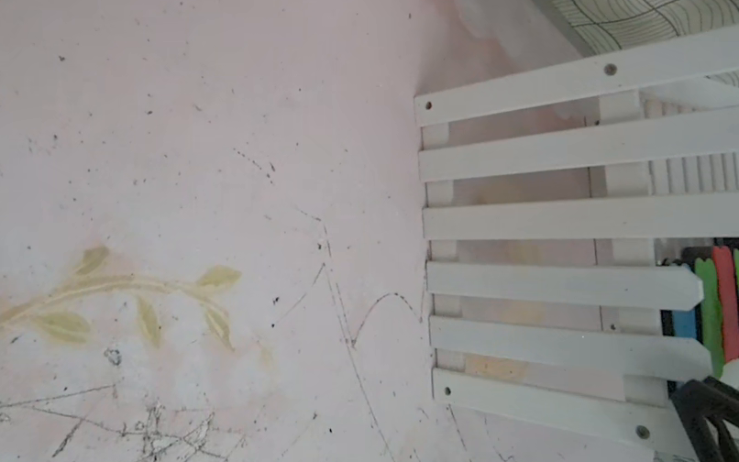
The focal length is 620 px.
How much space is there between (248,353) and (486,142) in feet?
0.696

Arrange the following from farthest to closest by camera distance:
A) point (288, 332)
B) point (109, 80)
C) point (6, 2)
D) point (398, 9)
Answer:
point (398, 9), point (288, 332), point (109, 80), point (6, 2)

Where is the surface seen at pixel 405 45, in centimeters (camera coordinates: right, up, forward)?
(2.4, 13.1, 46.5)

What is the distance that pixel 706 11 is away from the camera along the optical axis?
66.0cm

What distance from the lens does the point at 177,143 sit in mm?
315

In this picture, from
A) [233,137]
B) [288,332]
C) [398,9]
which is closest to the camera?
[233,137]

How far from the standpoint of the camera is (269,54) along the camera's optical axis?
364 millimetres

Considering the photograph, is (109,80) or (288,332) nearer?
(109,80)

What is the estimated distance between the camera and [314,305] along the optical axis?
0.389m

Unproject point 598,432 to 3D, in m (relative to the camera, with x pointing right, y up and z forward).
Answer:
(0.132, -0.111, 0.414)

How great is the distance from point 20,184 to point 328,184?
195mm

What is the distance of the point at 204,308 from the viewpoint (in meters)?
0.327

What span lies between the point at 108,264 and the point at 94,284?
0.036 ft

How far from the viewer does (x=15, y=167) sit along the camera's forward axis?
251mm

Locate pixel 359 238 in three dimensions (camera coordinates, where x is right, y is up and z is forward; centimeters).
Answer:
(-1.0, -0.4, 42.2)

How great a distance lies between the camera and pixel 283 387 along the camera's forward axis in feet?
1.207

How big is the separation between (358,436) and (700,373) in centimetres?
19.4

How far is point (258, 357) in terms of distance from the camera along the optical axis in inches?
13.92

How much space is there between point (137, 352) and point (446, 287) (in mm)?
241

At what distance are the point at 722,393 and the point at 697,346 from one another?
32 millimetres

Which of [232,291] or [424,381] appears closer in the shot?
[232,291]

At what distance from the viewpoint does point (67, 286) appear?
270mm
